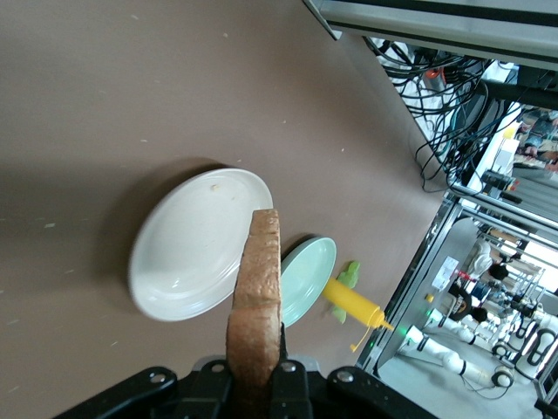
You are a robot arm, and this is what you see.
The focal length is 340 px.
<question>Pixel [199, 327] farther than pixel [78, 352] by?</question>
<answer>roughly 5.6 in</answer>
<question>How much more distant than pixel [300, 223] is pixel [392, 267]?</question>
<answer>roughly 26.7 in</answer>
<question>what is distance of pixel [132, 287] to the camera</question>
<answer>roughly 13.2 in</answer>
